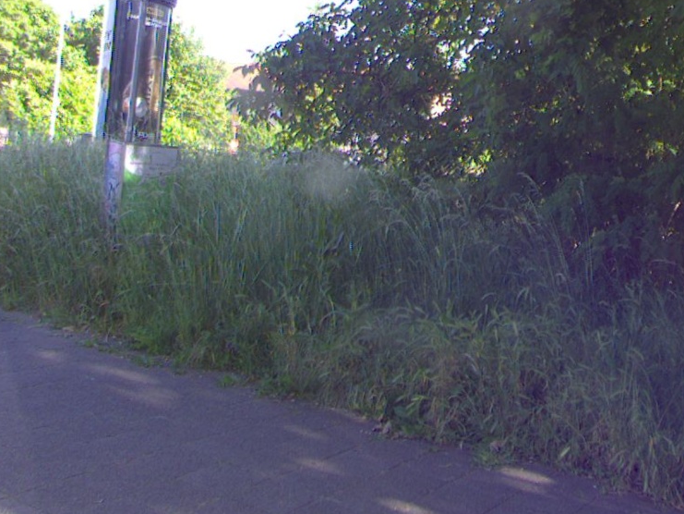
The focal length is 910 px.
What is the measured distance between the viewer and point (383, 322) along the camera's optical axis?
609 centimetres

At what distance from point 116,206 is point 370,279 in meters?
2.07

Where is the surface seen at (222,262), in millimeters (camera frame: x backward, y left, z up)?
(-6550, 820, -24)

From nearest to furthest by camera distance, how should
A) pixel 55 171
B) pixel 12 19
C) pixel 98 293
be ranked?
pixel 98 293, pixel 55 171, pixel 12 19

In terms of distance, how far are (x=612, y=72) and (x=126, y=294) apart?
4.62 meters

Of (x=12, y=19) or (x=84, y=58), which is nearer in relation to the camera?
(x=84, y=58)

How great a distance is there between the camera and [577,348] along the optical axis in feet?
18.4

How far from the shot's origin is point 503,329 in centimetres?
569

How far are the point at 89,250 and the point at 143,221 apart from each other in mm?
550

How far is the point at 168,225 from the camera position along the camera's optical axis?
8.17m

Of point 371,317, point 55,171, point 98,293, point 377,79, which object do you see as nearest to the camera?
point 371,317

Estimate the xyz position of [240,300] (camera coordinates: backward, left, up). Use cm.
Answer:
(-645, 68, -28)

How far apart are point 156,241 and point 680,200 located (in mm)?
4225

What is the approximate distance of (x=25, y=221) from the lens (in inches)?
284

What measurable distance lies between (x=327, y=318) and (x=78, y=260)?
6.47 feet

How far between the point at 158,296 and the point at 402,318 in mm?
1912

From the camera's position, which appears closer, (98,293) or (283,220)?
(98,293)

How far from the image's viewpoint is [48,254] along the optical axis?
7238 mm

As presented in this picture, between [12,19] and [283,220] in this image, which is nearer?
[283,220]

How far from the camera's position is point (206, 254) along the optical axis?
23.6ft

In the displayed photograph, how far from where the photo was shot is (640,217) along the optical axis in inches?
305

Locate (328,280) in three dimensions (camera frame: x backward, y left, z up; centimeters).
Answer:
(-701, 10, -16)

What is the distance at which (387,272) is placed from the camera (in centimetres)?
724
